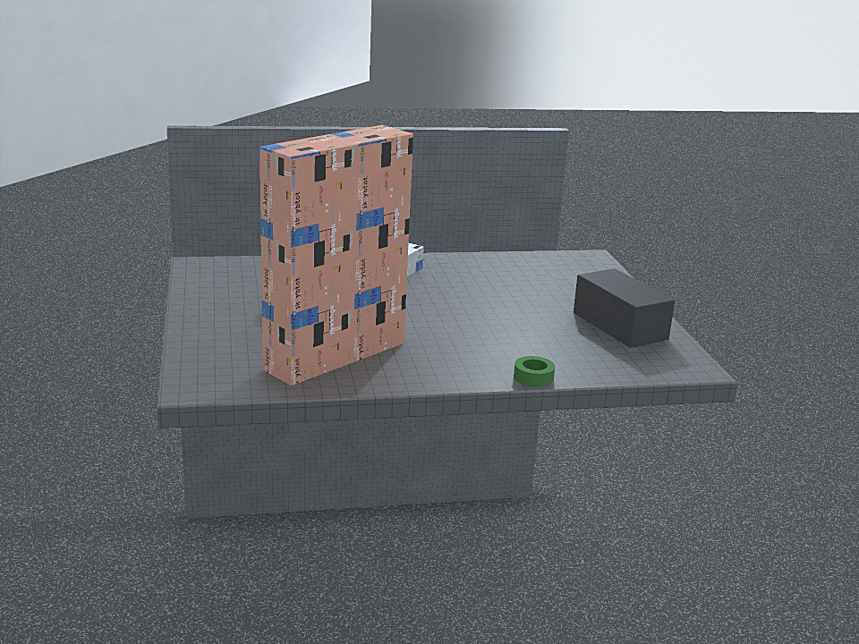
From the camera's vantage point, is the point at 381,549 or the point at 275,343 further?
the point at 381,549

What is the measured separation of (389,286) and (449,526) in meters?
1.003

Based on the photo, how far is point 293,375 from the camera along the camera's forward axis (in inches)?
51.50

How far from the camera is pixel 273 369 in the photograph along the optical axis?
132.9 centimetres

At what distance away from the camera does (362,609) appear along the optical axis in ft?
6.545

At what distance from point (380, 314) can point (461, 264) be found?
0.378 metres

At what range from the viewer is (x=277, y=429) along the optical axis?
219.5 cm

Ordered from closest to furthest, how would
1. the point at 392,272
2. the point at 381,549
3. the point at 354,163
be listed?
the point at 354,163 < the point at 392,272 < the point at 381,549

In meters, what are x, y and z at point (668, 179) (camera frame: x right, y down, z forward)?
(1.107, -0.660, 4.914)

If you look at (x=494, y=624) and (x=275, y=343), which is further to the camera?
(x=494, y=624)

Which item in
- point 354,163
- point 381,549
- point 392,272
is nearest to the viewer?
point 354,163

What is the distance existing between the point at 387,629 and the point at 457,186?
843 millimetres

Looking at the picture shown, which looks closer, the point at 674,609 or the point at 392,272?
the point at 392,272

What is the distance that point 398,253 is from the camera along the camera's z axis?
137.6 cm

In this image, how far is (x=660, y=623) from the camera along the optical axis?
2000 millimetres

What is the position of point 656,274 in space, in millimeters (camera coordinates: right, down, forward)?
(799, -169, 3744)

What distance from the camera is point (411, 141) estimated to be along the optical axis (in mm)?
1328

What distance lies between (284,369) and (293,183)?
24.1 centimetres

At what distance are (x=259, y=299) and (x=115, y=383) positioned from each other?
4.468ft

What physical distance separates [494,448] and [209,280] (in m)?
0.907

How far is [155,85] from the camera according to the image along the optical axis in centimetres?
497.0

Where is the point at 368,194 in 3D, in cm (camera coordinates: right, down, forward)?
(-7.5, -15.6, 130.3)

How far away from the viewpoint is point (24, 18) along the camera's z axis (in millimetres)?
4209
